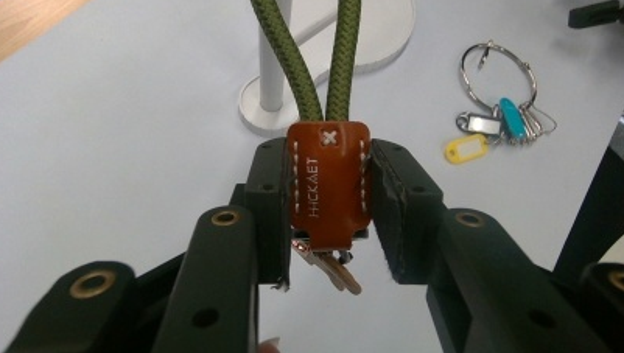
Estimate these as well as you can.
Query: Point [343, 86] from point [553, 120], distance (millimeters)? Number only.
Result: 339
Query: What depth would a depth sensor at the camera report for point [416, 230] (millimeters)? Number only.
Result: 79
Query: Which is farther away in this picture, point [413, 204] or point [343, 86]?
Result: point [343, 86]
